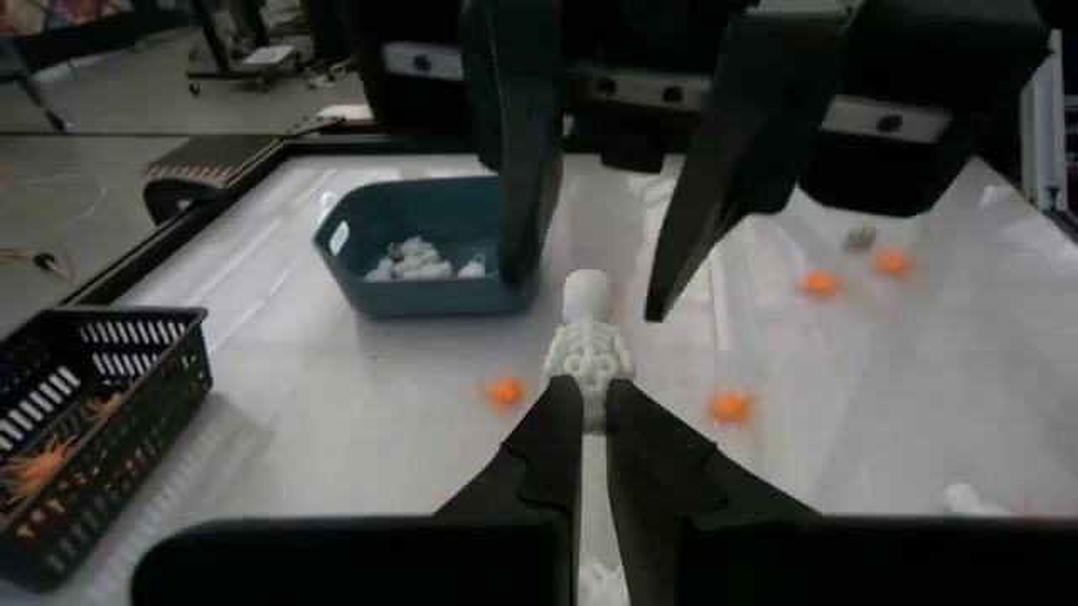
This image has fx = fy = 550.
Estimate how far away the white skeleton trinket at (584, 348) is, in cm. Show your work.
Real size ~ 1.8 cm
Endpoints: (552, 340), (632, 361)
Apparent size = sqrt((632 - 552)**2 + (361 - 340)**2) = 83 px
Depth = focal length * real size / apparent size = 550 * 1.8 / 83 = 11.9 cm
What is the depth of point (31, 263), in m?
2.17
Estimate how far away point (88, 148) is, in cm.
314.4
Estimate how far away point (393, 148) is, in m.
0.61
